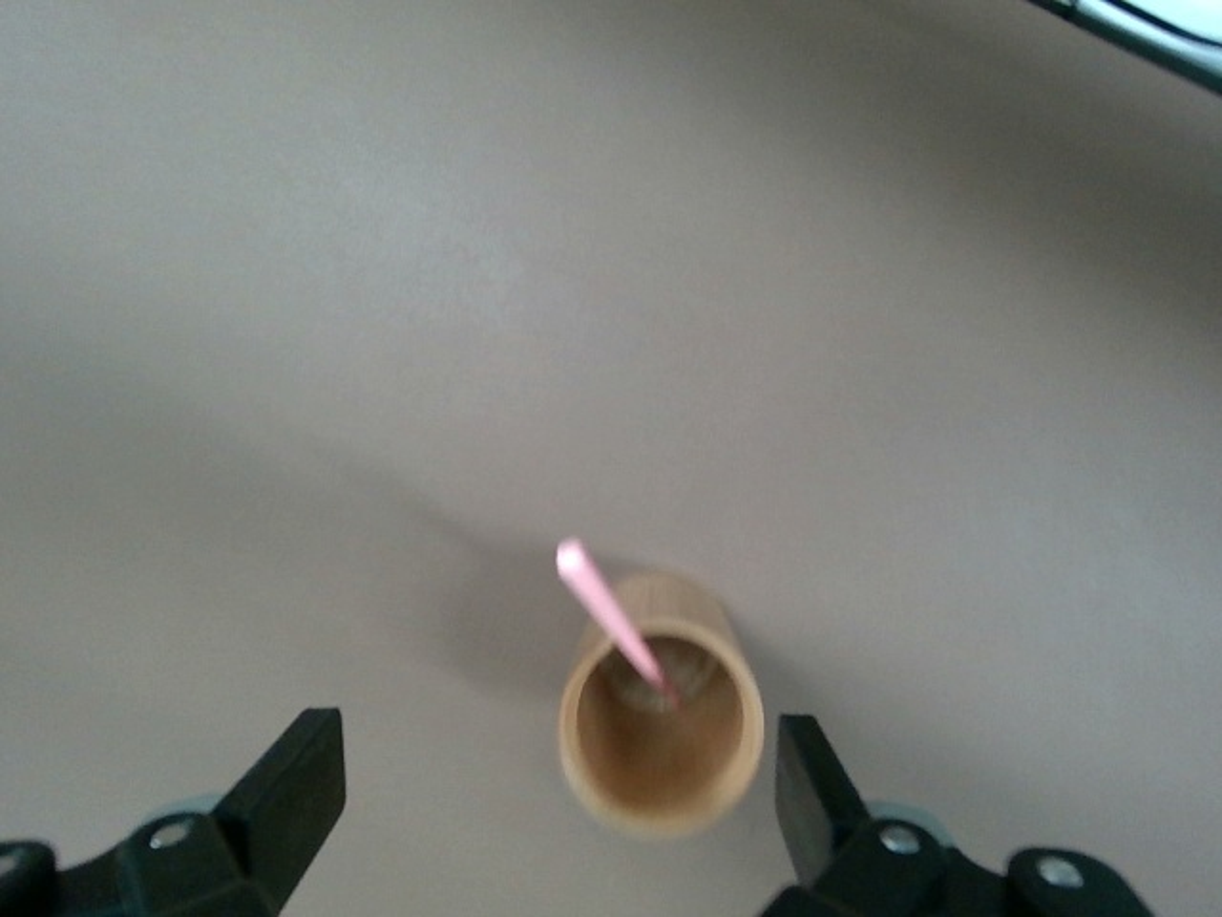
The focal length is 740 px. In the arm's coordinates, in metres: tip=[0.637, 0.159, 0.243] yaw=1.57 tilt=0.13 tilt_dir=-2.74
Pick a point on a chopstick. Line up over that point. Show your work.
Chopstick: pixel (613, 614)
Going straight down, the gripper lands at: (615, 570)
Error right in the image ~ 0.005 m
Error up in the image ~ 0.006 m (as if seen from straight overhead; perspective puts the point's pixel below the landing spot)
Image right, in the arm's axes = (cos(yaw), sin(yaw)) = (cos(1.57), sin(1.57)) = (0.001, 1.000)
Image up, in the arm's axes = (-sin(yaw), cos(yaw)) = (-1.000, 0.001)
Move = error right * image right + error up * image up = 0.005 * (0.001, 1.000) + 0.006 * (-1.000, 0.001) = (-0.006, 0.005) m
Target = tip + move = (0.637, 0.159) + (-0.006, 0.005) = (0.631, 0.164) m
Length of the move = sqrt((-0.006)**2 + 0.005**2) = 0.008 m
Lined up already (within 0.02 m)? 0.008 < 0.02, so yes
